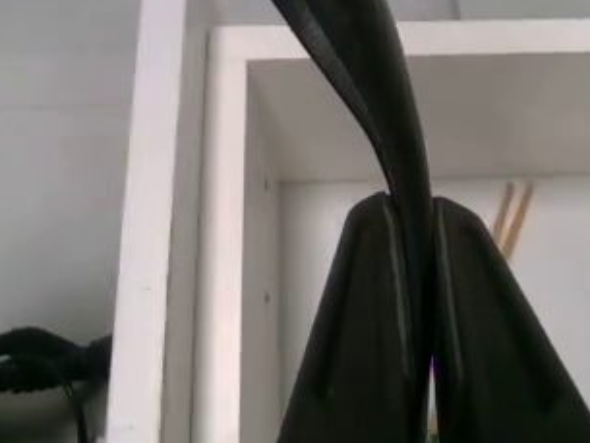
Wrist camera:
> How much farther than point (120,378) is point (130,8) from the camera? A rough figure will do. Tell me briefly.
30 inches more distance.
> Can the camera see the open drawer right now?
Yes
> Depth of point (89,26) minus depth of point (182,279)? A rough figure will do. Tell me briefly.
About 29 inches further away.
